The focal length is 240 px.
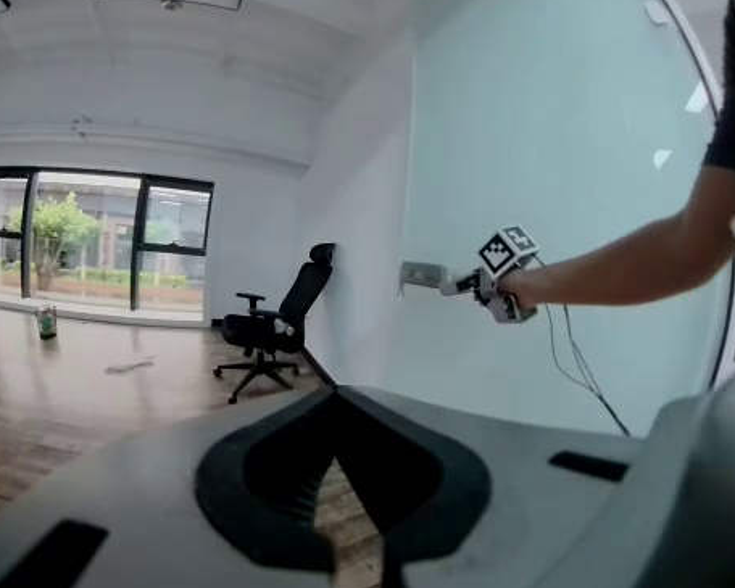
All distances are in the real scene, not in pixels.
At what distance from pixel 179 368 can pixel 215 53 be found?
11.135 feet

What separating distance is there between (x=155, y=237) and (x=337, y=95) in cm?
271.4

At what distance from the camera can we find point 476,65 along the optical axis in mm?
686

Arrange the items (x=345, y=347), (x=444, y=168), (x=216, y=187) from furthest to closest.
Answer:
1. (x=216, y=187)
2. (x=345, y=347)
3. (x=444, y=168)

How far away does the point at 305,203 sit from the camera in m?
2.532

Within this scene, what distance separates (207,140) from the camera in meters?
1.946

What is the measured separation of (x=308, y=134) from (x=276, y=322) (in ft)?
7.470

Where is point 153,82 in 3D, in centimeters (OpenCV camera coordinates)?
(-228.4, -229.7, 143.9)

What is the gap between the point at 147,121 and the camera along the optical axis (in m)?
1.558

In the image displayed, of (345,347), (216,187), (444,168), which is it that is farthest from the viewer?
(216,187)

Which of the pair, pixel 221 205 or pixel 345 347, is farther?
pixel 221 205

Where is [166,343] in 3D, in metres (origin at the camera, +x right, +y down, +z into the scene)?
(-1.993, 0.569, 1.969)

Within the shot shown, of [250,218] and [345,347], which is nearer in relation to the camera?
[345,347]

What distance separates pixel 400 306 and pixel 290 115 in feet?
8.801

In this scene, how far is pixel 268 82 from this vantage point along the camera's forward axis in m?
2.090

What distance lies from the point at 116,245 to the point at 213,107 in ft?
6.883

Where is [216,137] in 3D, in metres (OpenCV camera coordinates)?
(-1.602, -1.687, 1.990)

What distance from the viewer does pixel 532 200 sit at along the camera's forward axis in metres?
0.620

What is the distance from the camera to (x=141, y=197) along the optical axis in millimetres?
2023

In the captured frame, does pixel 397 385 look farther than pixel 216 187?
No

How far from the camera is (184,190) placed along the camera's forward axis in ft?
7.520

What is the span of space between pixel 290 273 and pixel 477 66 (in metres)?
2.695

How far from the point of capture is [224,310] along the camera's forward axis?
8.706 feet
